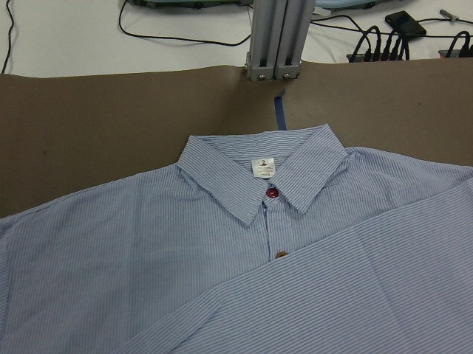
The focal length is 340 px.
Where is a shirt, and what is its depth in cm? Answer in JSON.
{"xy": [102, 261], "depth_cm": 33.0}
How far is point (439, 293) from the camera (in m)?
0.324
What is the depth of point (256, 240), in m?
0.345
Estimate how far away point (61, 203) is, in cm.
35.6
